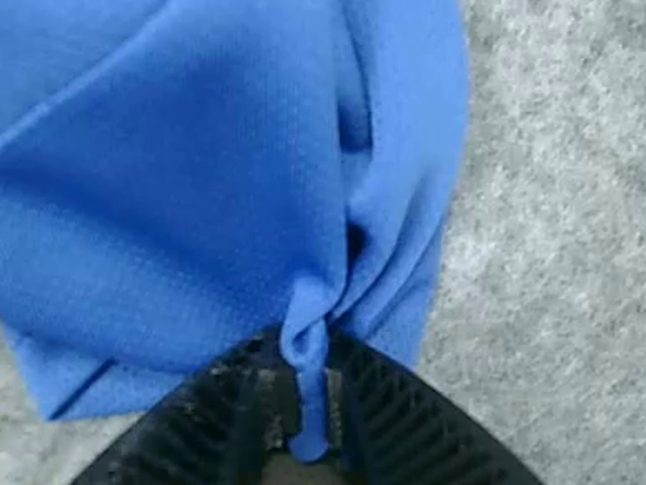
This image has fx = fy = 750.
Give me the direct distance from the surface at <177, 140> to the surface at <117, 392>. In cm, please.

Approx. 4.1 cm.

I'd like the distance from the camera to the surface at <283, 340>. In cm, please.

Approx. 12.0 cm.

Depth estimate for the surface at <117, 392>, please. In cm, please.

Approx. 12.1 cm.

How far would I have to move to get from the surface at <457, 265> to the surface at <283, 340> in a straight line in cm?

Approx. 3.4 cm.

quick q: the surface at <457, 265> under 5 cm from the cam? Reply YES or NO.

NO.

